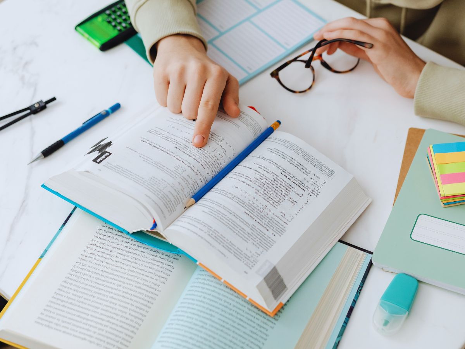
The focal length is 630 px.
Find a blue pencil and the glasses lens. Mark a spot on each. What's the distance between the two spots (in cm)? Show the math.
Blue pencil: at (232, 163), depth ≈ 73.6 cm
Glasses lens: at (297, 76), depth ≈ 88.7 cm
Gap across the image ≈ 15.6 cm
Depth gap = 88.7 - 73.6 = 15.1 cm
Straight-line distance = √(gap across the image² + depth gap²) = √(15.6² + 15.1²) = 21.7 cm
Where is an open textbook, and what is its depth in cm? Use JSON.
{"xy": [234, 211], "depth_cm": 67.8}
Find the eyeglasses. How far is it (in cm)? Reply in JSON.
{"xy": [307, 76], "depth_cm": 88.7}
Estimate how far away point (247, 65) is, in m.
0.90
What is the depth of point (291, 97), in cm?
86.1
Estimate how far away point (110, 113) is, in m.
0.83
